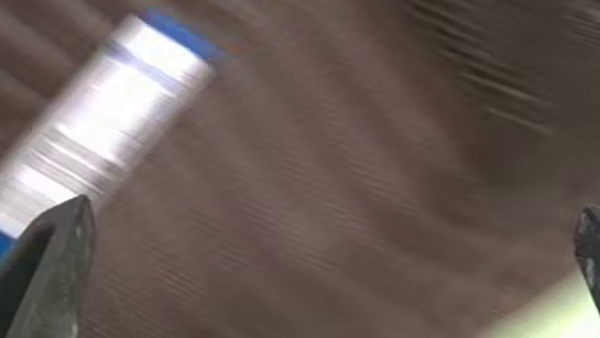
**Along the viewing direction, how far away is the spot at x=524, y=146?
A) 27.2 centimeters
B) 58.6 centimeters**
A

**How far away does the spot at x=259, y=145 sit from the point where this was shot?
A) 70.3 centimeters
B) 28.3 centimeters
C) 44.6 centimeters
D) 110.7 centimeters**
B

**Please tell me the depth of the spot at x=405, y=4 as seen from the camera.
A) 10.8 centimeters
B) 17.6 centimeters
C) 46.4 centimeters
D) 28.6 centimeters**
D

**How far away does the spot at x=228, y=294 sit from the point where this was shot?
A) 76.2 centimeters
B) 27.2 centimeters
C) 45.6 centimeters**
B

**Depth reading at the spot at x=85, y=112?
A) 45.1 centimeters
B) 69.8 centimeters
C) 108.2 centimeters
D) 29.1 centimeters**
D

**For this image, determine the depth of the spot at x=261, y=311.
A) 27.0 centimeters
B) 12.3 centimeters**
A

